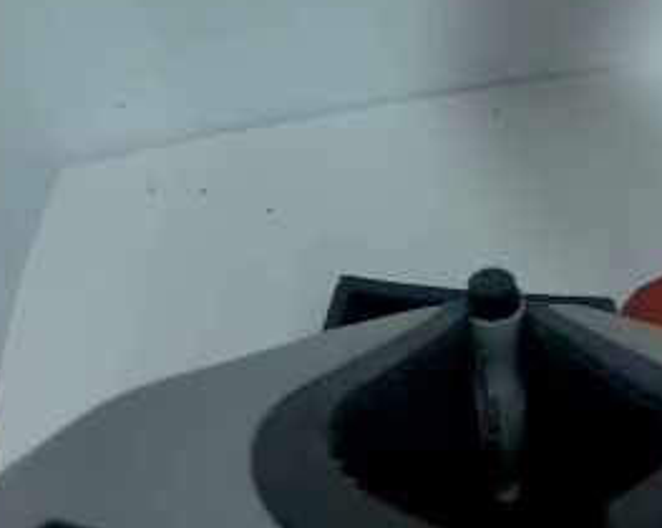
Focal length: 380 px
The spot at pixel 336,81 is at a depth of 32.6 cm.
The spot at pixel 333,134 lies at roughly 33.5 cm from the camera.
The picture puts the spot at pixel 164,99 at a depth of 33.0 cm.
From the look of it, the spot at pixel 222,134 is 36.2 cm from the camera.
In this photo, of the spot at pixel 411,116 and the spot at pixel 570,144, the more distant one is the spot at pixel 411,116.
